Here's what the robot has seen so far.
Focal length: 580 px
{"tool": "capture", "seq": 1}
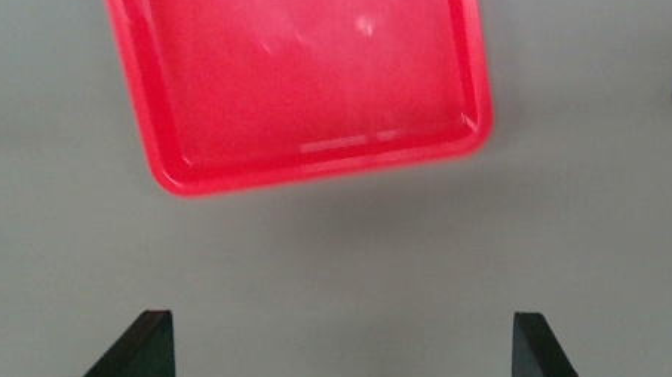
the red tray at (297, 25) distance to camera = 0.549 m
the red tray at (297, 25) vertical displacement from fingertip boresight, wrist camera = 0.106 m up
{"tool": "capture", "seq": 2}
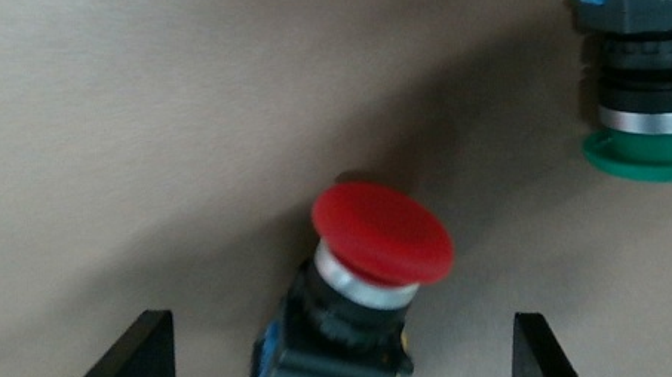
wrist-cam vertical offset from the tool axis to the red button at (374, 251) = 0.027 m up
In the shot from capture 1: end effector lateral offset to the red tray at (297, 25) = 0.071 m to the left
